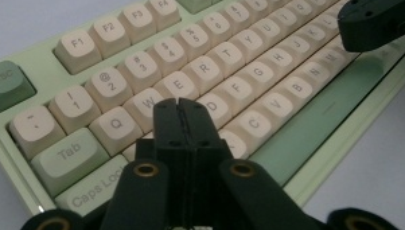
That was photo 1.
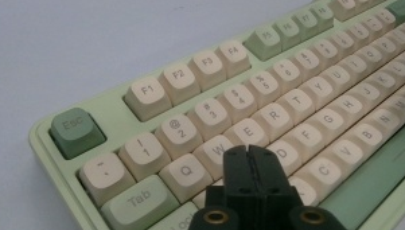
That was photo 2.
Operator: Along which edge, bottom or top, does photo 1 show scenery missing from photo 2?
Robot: bottom
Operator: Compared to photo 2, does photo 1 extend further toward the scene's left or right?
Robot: right
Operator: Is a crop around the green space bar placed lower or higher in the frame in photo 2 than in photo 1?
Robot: lower
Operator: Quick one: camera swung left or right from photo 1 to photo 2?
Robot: left
